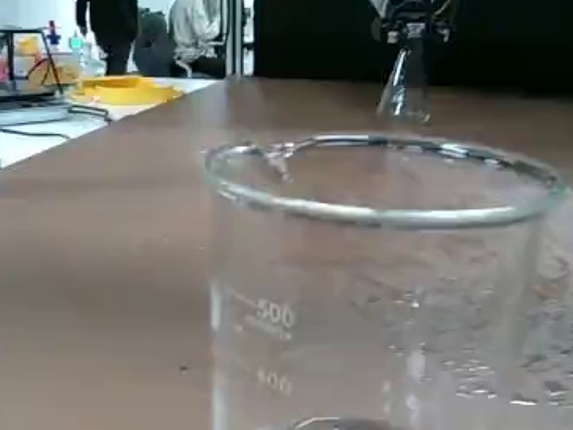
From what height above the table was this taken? 156 mm
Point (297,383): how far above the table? 57 mm
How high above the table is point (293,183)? 103 mm
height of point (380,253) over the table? 98 mm
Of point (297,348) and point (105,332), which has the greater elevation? point (297,348)
